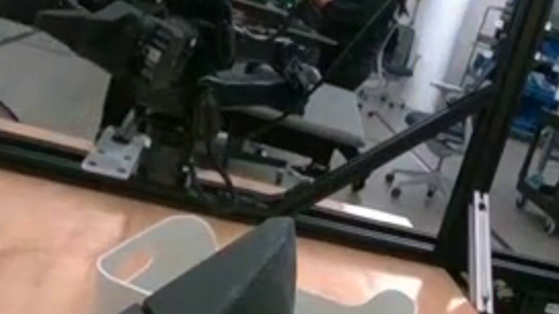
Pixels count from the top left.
**Camera-to-spot at pixel (169, 187) range? Use a full sentence.**
The camera depth at the spot at pixel (169, 187) is 29.8 inches.

**How far away does the spot at pixel (222, 226) sit from the point where this was shot? Tell me briefly.**
The depth of the spot at pixel (222, 226) is 29.0 inches.

**Check: the spot at pixel (56, 288) nearer than 50 inches to camera?**
yes

**Compute the depth of the spot at pixel (475, 212) in camera coordinates. Use a full sentence.**
The camera depth at the spot at pixel (475, 212) is 30.2 inches.

**For the spot at pixel (235, 81) and the spot at pixel (109, 35), whose distance to the camera is larger? Use a full sentence.**
Of the spot at pixel (235, 81) and the spot at pixel (109, 35), the more remote from the camera is the spot at pixel (235, 81).

**What is the depth value of the spot at pixel (307, 234)? Use a full sentence.**
In camera coordinates, the spot at pixel (307, 234) has a depth of 30.5 inches.

